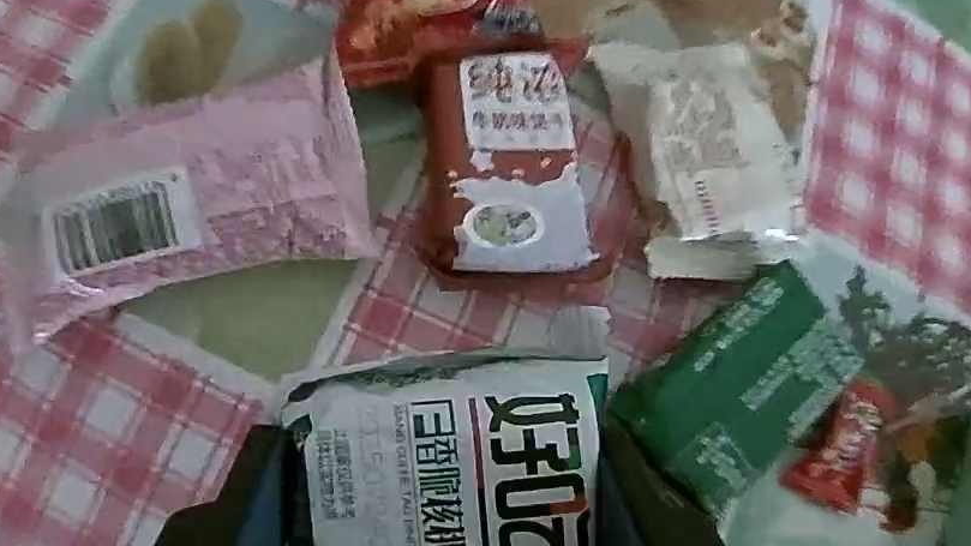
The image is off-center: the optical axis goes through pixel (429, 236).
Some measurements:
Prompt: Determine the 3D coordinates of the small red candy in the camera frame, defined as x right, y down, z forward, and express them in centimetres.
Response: (12.6, 6.0, 19.3)

